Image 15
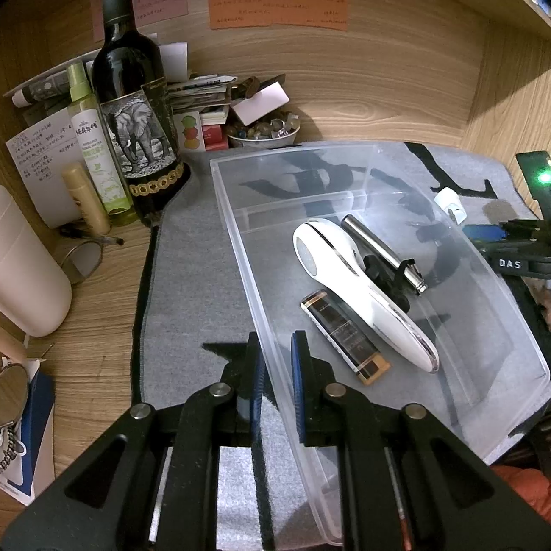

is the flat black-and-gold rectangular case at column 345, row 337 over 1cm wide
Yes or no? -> yes
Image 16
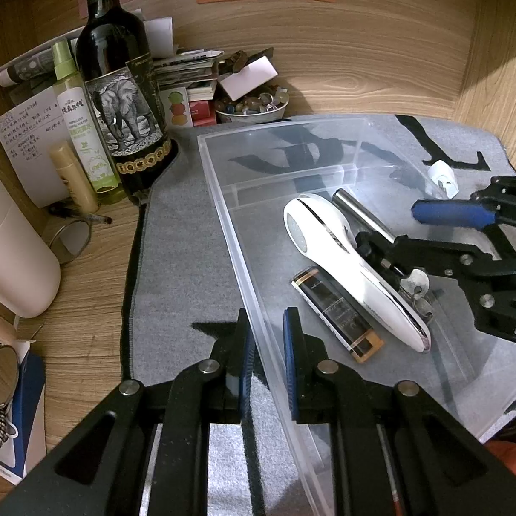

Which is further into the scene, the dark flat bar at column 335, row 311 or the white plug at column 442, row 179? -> white plug
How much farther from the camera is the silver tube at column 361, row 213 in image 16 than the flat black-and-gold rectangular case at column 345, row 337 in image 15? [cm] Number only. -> 5.2
